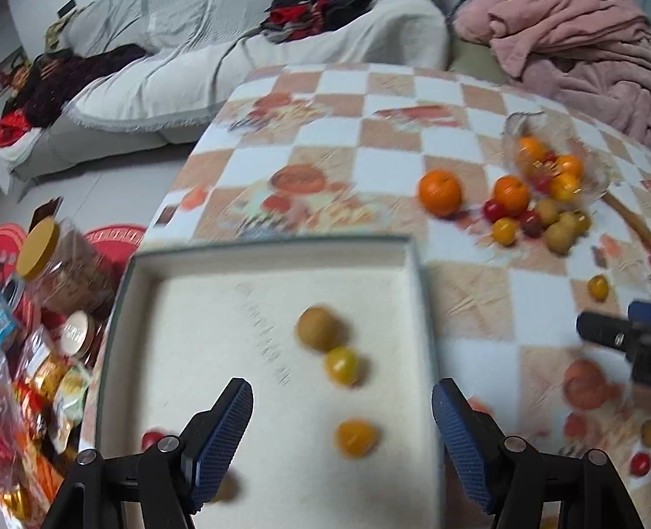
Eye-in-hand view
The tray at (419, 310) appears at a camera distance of 17.0 cm.
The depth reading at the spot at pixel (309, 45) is 68.7 cm.
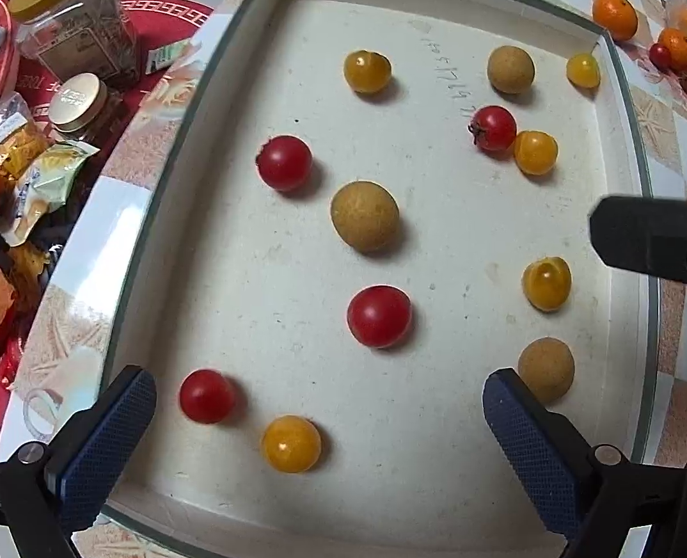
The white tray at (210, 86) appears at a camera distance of 15.2 cm.
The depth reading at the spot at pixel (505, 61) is 16.6 cm.
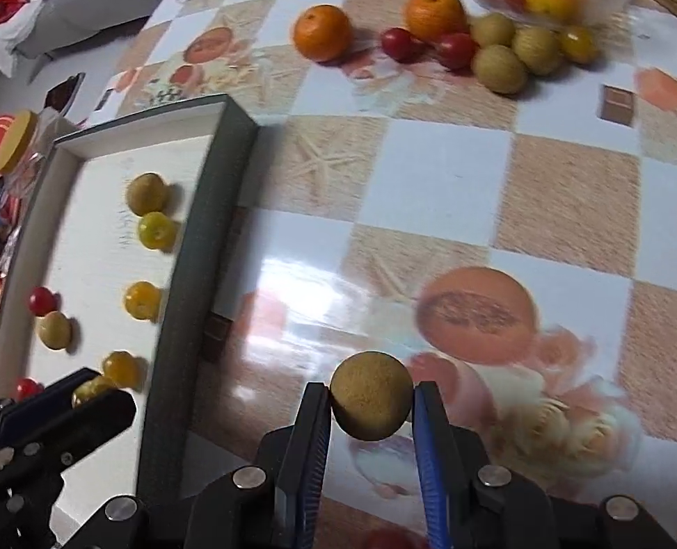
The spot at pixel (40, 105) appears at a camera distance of 179.8 cm.
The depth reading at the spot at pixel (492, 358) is 16.7 cm.
